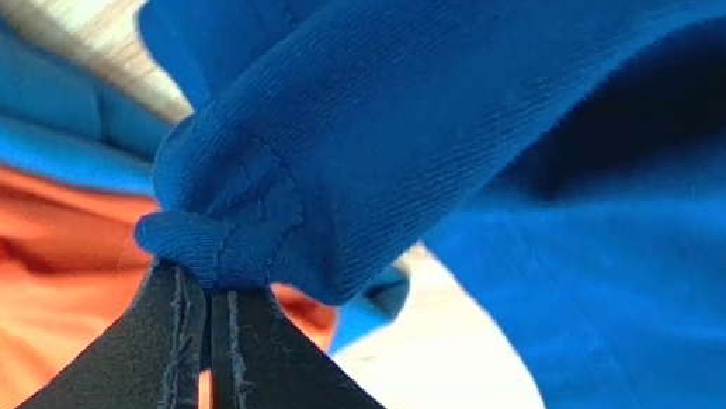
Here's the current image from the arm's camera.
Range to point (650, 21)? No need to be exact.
Approximately 13 cm.
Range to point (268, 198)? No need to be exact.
Approximately 14 cm.
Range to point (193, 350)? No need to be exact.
Approximately 9 cm.
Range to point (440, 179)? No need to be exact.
Approximately 14 cm.
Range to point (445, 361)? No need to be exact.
Approximately 26 cm.
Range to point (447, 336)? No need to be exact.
Approximately 26 cm.
